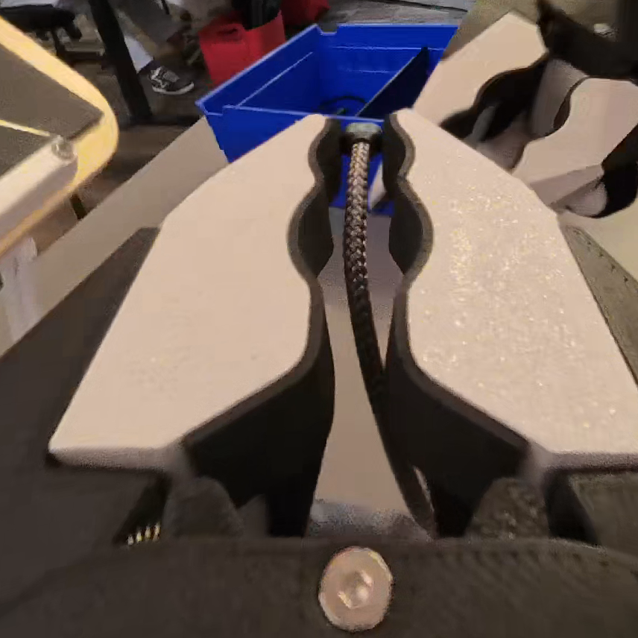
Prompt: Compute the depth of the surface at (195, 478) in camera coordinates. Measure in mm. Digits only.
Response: 70

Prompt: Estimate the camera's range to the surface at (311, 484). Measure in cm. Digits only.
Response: 35.4

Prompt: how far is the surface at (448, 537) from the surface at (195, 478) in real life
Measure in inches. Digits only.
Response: 10.8

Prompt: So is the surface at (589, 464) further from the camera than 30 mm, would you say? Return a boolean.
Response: True

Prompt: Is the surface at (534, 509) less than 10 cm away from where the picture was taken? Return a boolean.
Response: True

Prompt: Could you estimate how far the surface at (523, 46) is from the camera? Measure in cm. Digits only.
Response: 20.8

